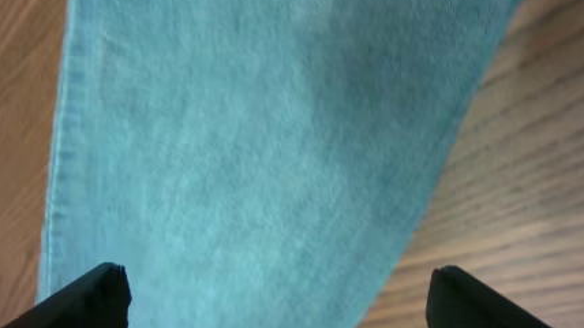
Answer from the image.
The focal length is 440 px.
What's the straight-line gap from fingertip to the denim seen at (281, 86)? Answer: 4in
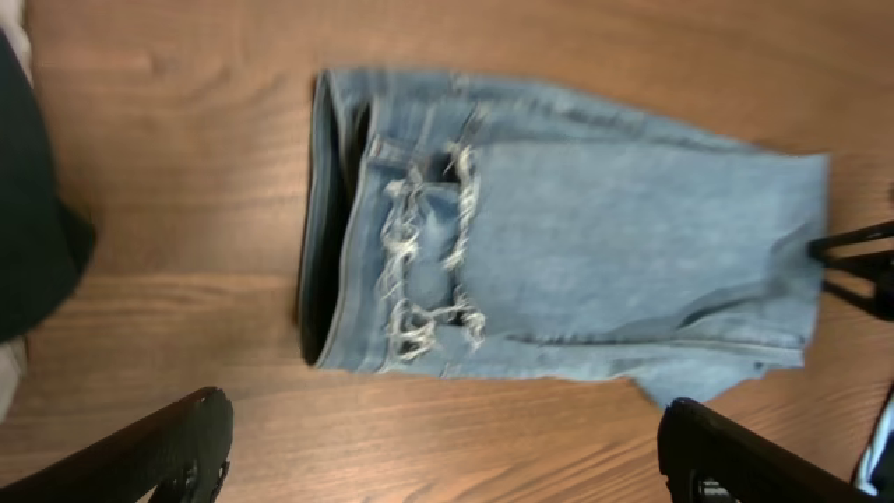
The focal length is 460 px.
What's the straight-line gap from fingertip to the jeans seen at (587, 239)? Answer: 12in
